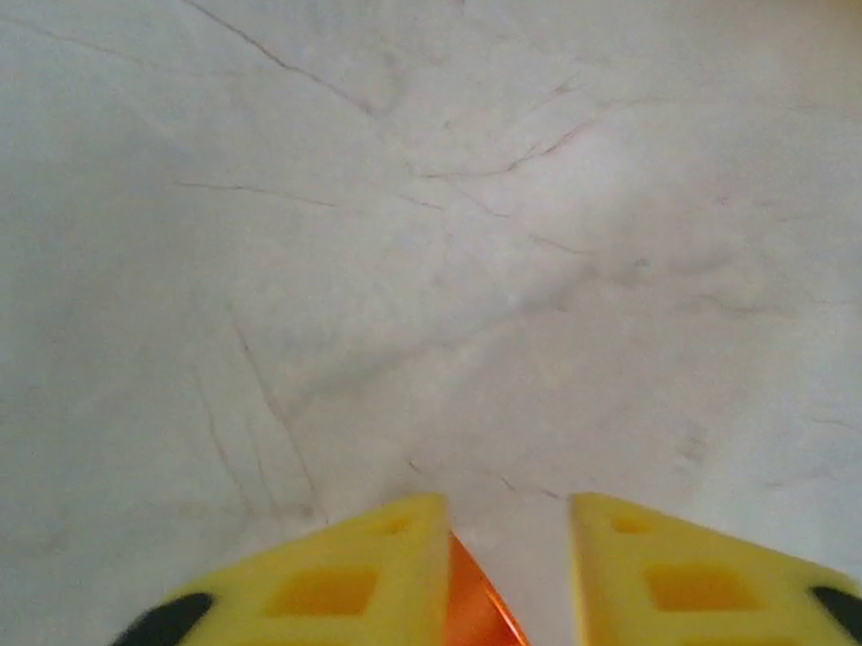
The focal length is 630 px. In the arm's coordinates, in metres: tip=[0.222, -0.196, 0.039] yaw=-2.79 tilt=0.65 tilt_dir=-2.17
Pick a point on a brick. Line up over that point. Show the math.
Brick: at (480, 622)
Where the gripper would land: (431, 469)
Error right in the image ~ 0.000 m
Error up in the image ~ -0.020 m
Image right, in the arm's axes = (cos(yaw), sin(yaw)) = (cos(-2.79), sin(-2.79)) = (-0.939, -0.344)
Image up, in the arm's axes = (-sin(yaw), cos(yaw)) = (0.344, -0.939)
Move = error right * image right + error up * image up = 0.000 * (-0.939, -0.344) + (-0.020) * (0.344, -0.939) = (-0.007, 0.019) m
Goal = tip + move = (0.222, -0.196) + (-0.007, 0.019) = (0.215, -0.177) m
Length of the move = sqrt((-0.007)**2 + 0.019**2) = 0.02025 m
Lined up before moving (within 0.02 m)? 0.02025 >= 0.02, so no
